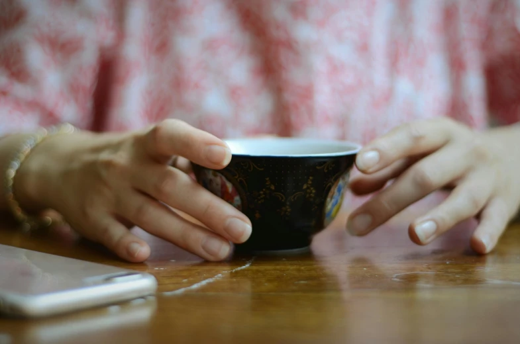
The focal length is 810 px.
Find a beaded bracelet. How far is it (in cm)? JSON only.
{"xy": [16, 165], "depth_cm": 49.5}
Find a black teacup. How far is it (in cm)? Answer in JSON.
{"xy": [283, 187], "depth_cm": 38.5}
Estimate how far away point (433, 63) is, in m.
0.648
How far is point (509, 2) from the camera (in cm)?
62.8
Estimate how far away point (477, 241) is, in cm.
40.7
